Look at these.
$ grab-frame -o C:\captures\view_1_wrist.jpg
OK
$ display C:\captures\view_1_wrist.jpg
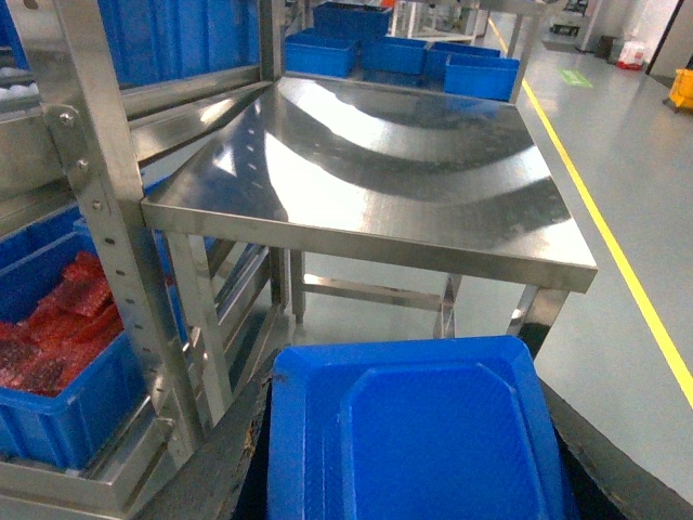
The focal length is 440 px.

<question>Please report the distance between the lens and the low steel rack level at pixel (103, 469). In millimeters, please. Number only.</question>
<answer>697</answer>
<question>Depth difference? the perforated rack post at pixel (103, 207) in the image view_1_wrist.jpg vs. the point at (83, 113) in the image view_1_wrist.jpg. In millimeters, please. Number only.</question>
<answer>68</answer>
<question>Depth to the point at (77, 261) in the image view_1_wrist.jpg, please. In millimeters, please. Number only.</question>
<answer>1014</answer>
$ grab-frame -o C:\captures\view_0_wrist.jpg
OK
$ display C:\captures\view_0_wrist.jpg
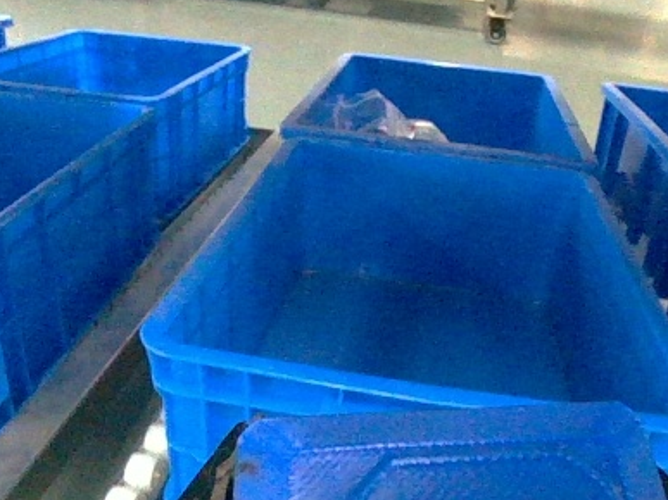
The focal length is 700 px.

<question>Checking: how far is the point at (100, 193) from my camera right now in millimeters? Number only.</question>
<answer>679</answer>
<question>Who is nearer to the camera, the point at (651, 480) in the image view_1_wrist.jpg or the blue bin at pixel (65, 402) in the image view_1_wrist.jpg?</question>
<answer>point at (651, 480) in the image view_1_wrist.jpg</answer>
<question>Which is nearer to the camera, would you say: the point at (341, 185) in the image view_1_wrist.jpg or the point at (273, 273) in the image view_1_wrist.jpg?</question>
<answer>point at (341, 185) in the image view_1_wrist.jpg</answer>
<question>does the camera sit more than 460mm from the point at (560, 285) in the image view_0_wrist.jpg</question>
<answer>yes</answer>
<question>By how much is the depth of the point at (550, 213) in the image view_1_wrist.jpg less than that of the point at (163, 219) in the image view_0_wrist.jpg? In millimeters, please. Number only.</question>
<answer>308</answer>
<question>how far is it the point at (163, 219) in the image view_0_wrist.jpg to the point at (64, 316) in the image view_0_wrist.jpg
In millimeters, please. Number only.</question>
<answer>304</answer>
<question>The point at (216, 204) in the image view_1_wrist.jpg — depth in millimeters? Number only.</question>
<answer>542</answer>
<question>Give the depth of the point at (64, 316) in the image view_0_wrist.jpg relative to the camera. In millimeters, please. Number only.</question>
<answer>613</answer>
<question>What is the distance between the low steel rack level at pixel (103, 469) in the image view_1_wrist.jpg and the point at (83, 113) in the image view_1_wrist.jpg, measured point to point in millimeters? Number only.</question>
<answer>564</answer>
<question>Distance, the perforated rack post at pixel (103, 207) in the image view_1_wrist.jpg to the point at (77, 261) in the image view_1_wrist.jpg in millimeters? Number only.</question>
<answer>637</answer>
